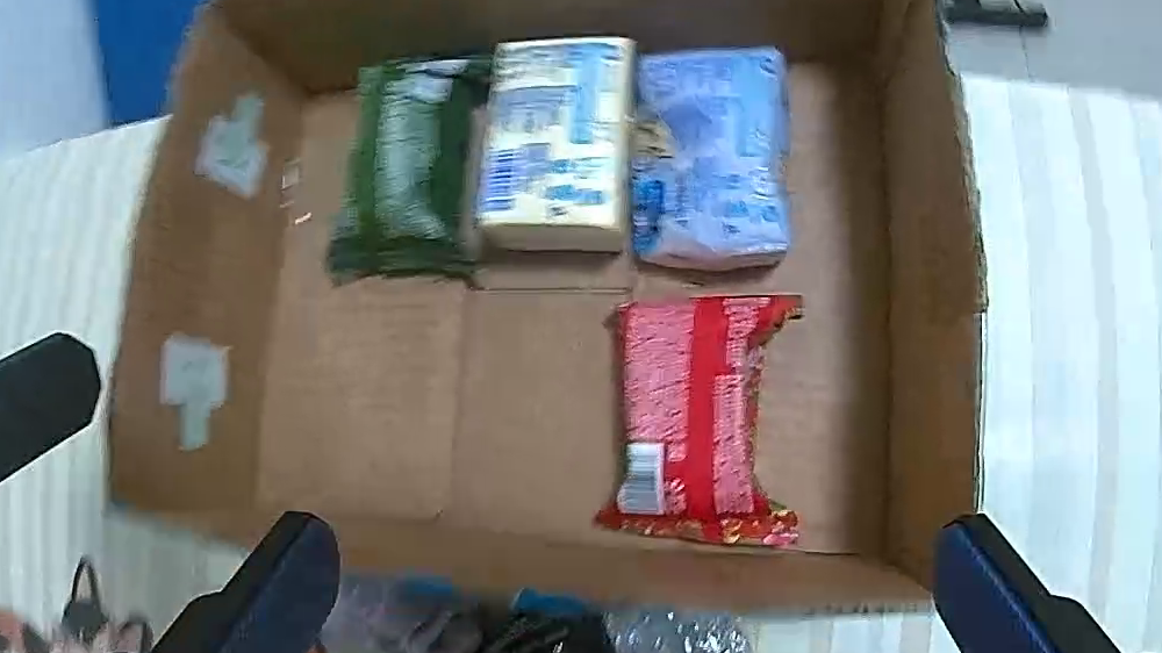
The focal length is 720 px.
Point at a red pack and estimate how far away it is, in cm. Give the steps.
Location: (697, 421)
Edges: (697, 540), (701, 296)
Size in pixels = sqrt((701 - 697)^2 + (540 - 296)^2) = 244 px
Real size: about 9.7 cm
Distance = focal length * real size / size in pixels = 720 * 9.7 / 244 = 28.6 cm
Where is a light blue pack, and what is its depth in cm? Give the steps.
Location: (715, 159)
Edges: (633, 161), (786, 158)
Size in pixels = sqrt((786 - 633)^2 + (161 - 158)^2) = 153 px
Real size: about 6.6 cm
Distance = focal length * real size / size in pixels = 720 * 6.6 / 153 = 31.1 cm
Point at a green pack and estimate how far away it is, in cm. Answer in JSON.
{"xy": [407, 177], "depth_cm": 30.2}
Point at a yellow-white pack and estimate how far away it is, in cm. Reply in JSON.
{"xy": [558, 148], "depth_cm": 29.5}
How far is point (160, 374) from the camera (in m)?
0.27
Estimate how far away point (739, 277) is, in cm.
32.0
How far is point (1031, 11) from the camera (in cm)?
100.8
